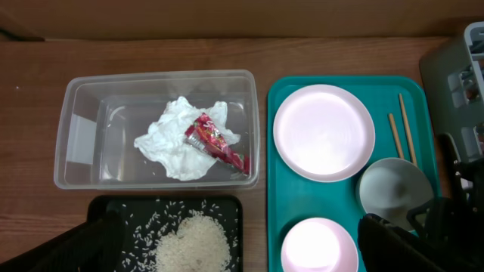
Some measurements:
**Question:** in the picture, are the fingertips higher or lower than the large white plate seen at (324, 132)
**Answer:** In the picture, the fingertips appear lower than the large white plate seen at (324, 132).

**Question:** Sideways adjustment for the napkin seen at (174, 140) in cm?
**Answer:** For the napkin: 12.8 cm left.

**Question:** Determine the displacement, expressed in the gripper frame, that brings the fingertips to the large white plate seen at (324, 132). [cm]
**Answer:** Move the gripper 15.6 cm right, 12.9 cm down and 35.8 cm forward.

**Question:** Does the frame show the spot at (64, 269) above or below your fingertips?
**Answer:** In the frame, the spot at (64, 269) is below the fingertips.

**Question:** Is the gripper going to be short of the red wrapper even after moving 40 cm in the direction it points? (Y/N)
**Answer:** N

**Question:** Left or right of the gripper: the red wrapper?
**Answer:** Easy: left.

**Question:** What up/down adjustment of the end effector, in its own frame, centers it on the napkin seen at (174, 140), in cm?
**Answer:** The up/down move of the end effector in its own frame that lines it up with the napkin seen at (174, 140) is 13.5 cm down.

